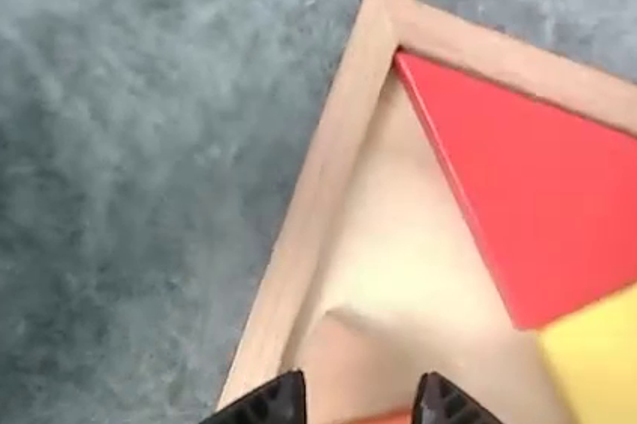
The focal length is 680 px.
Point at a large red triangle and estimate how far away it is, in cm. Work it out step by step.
Pixel: (579, 206)
Opposite edges: (524, 329), (600, 124)
Size in pixels = sqrt((600 - 524)^2 + (329 - 124)^2) = 219 px
True size: about 4.8 cm
Depth = focal length * true size / size in pixels = 680 * 4.8 / 219 = 14.9 cm
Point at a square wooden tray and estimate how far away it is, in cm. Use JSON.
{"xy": [375, 242], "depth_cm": 15.6}
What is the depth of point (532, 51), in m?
0.150
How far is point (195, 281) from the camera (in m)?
0.157
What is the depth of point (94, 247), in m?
0.155
